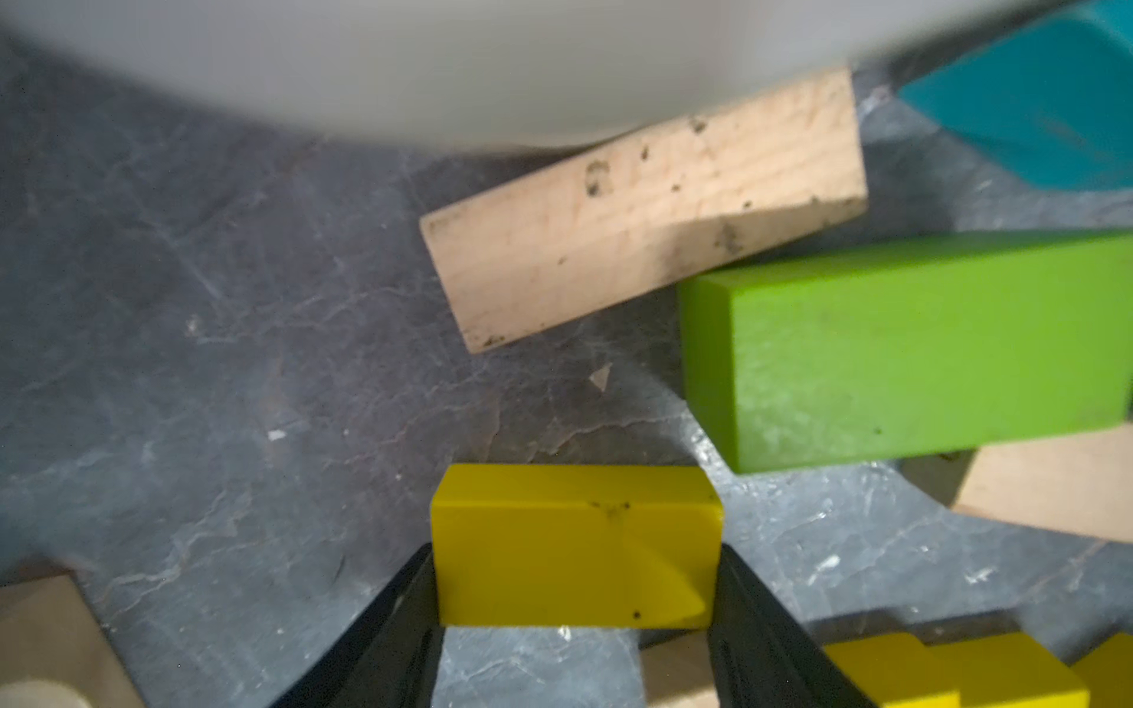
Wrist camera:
If you measured straight from the yellow block @ x=588, y=544 to the yellow brick @ x=891, y=667 with a ruler, what would you get? Use metres.
about 0.084m
If you measured the yellow block @ x=588, y=544 with a tape, what would you get along its longest side? Use metres.
about 0.061m
How far does the camera sit from the green block @ x=910, y=347? Use metres.
about 0.058m
